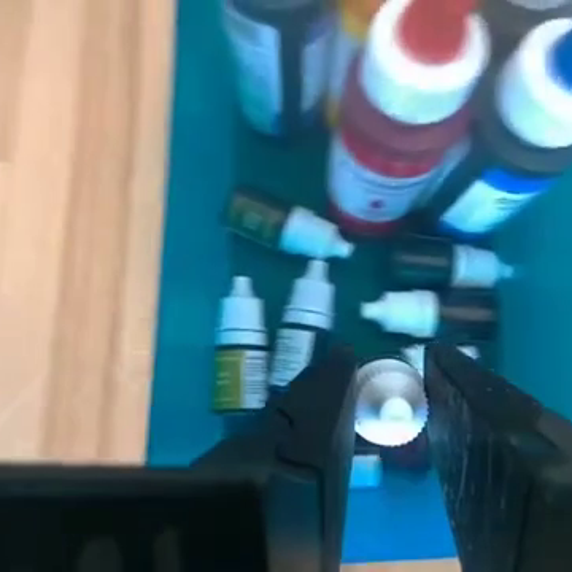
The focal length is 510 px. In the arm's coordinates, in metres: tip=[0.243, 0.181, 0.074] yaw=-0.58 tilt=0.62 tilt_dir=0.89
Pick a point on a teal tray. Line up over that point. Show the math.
Teal tray: pixel (191, 302)
Spot straight below the gripper: (350, 390)
Error right in the image ≈ -0.060 m
Error up in the image ≈ 0.032 m
Image right, in the arm's axes = (cos(yaw), sin(yaw)) = (cos(-0.58), sin(-0.58)) = (0.836, -0.548)
Image up, in the arm's axes = (-sin(yaw), cos(yaw)) = (0.548, 0.836)
Move = error right × image right + error up × image up = -0.060 × (0.836, -0.548) + 0.032 × (0.548, 0.836) = (-0.033, 0.060) m
Goal = tip + move = (0.243, 0.181) + (-0.033, 0.060) = (0.210, 0.241) m
Distance to move = √((-0.033)² + 0.060²) = 0.068 m
Already lined up (within 0.02 m)? 0.068 ≥ 0.02, so no
